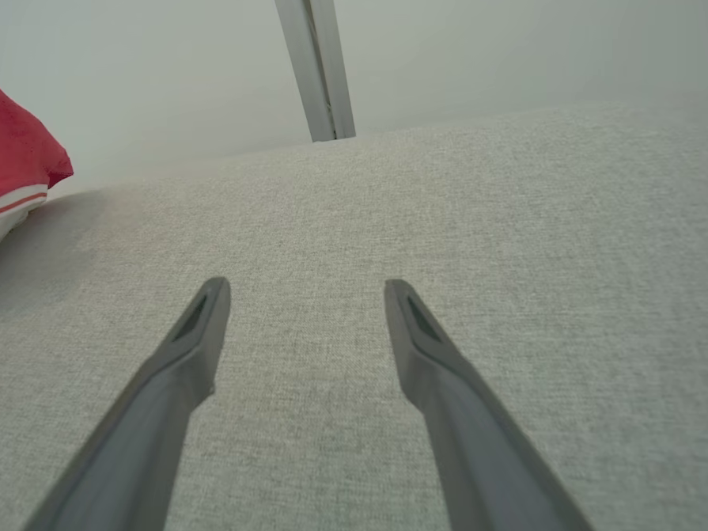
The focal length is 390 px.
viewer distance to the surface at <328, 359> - 166 millimeters
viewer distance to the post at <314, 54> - 573 millimeters
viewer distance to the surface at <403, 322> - 94 millimeters
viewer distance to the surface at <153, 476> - 58 millimeters
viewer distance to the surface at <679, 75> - 561 millimeters
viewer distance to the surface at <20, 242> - 307 millimeters
